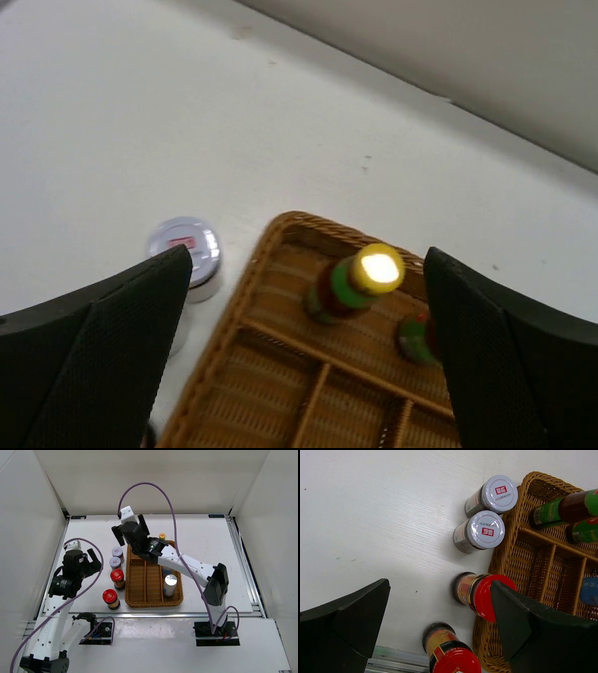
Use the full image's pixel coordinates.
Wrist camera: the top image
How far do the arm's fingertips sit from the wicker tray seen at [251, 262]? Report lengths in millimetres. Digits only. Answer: 240
